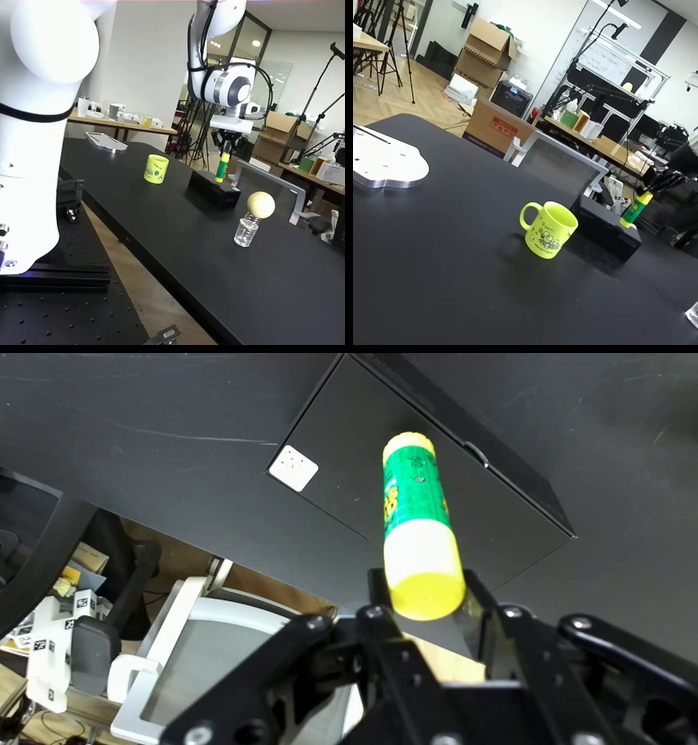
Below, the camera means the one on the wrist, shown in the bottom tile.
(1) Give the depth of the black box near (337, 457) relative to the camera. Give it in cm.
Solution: 25.7cm
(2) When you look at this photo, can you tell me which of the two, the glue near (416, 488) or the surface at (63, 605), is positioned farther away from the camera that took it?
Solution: The surface at (63, 605)
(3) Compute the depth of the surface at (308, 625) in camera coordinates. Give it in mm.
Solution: 118mm
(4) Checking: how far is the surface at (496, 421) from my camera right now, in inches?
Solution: 12.1in
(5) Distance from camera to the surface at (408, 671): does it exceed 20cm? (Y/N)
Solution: N
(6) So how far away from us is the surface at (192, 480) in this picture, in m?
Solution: 0.376m
